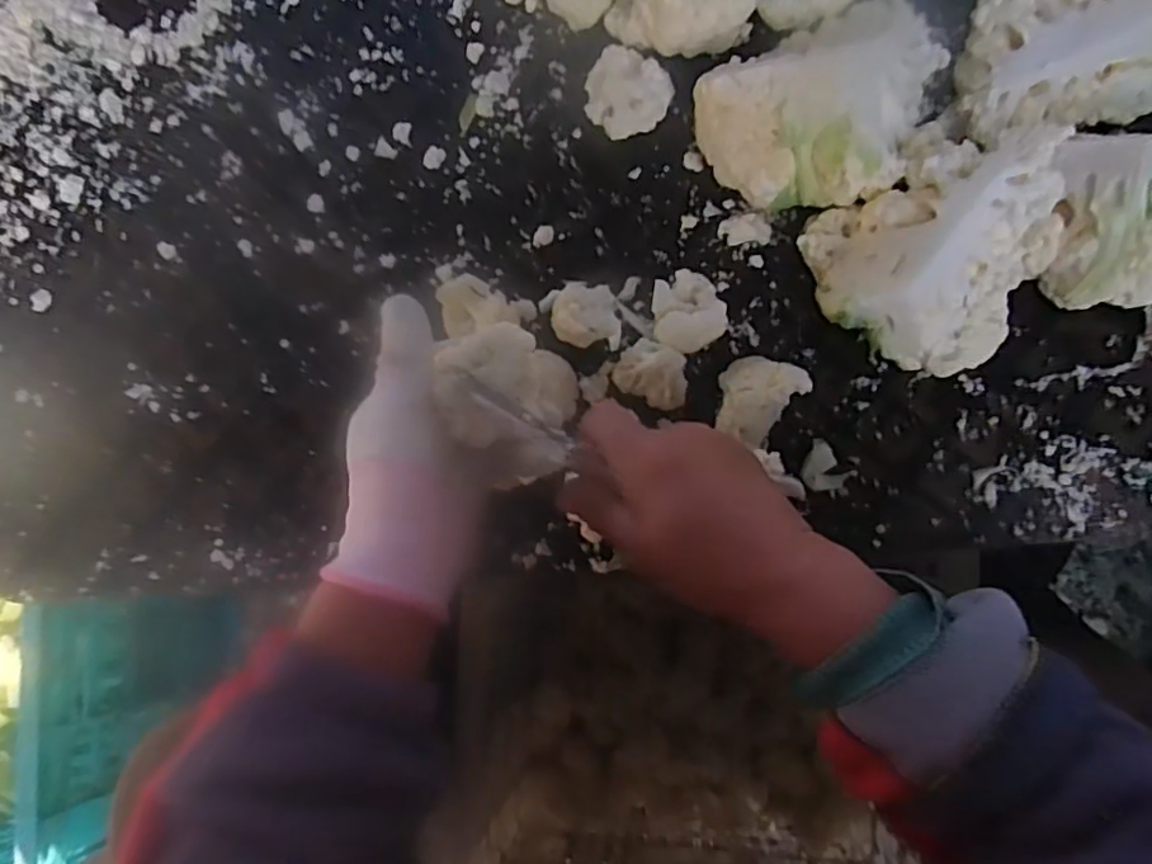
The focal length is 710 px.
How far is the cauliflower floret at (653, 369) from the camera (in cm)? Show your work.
Edges: (614, 364), (686, 395)
Real size ≈ 4.6 cm
Size in pixels = √((686 − 614)² + (395 − 364)²) = 78 px
Distance from the camera = focal length × real size ÷ size in pixels = 710 × 4.6 ÷ 78 = 41.9 cm
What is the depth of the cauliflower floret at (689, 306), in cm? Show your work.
Edges: (688, 269), (688, 354)
Real size ≈ 4.9 cm
Size in pixels = 354 − 269 = 85 px
Distance from the camera = focal length × real size ÷ size in pixels = 710 × 4.9 ÷ 85 = 40.9 cm
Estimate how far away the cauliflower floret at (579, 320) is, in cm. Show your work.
Edges: (549, 320), (621, 320)
Real size ≈ 4.3 cm
Size in pixels = 621 − 549 = 72 px
Distance from the camera = focal length × real size ÷ size in pixels = 710 × 4.3 ÷ 72 = 42.4 cm
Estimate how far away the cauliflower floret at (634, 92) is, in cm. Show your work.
Edges: (619, 44), (619, 140)
Real size ≈ 5.7 cm
Size in pixels = 140 − 44 = 96 px
Distance from the camera = focal length × real size ÷ size in pixels = 710 × 5.7 ÷ 96 = 42.2 cm
